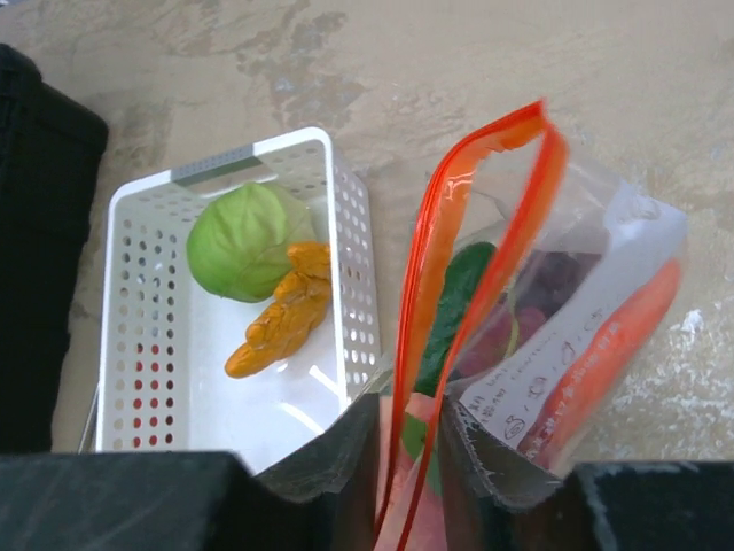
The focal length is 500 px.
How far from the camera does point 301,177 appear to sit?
16.03 inches

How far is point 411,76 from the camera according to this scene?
1.434 ft

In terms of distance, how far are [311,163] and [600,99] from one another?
0.738 ft

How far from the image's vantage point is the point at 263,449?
1.379ft

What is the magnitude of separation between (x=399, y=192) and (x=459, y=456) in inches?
13.50

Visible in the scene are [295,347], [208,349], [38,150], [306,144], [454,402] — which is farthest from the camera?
[38,150]

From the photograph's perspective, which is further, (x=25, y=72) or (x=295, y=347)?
(x=25, y=72)

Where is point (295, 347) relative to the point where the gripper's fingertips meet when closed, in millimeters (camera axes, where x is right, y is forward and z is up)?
(-69, 266, -20)

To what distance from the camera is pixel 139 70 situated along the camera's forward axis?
0.596m

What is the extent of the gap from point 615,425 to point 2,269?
0.526 meters

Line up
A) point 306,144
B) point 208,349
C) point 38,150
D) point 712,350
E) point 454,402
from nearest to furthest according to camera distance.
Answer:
point 454,402 → point 712,350 → point 306,144 → point 208,349 → point 38,150

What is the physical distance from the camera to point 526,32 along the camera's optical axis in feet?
1.307

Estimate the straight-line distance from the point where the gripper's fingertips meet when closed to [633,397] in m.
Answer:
0.237

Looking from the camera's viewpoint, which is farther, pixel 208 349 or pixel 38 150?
pixel 38 150

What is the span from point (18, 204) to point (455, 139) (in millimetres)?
406

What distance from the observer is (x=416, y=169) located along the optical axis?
16.35 inches

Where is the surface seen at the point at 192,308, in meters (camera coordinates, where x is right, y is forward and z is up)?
(-0.163, 0.486, -0.031)

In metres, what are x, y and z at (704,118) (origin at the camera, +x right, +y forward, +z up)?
(0.237, 0.326, 0.110)

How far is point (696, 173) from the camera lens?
0.321m

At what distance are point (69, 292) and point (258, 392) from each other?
0.263 metres

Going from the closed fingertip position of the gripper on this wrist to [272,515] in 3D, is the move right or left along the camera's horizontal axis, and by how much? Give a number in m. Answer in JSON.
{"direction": "left", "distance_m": 0.021}

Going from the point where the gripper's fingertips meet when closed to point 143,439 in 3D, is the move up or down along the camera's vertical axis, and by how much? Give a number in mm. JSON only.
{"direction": "down", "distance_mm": 96}

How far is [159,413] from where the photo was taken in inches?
17.39

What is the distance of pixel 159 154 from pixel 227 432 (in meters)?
0.302

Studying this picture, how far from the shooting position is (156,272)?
0.464m

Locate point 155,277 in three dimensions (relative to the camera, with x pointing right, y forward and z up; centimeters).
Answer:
(-18.8, 46.6, -0.2)
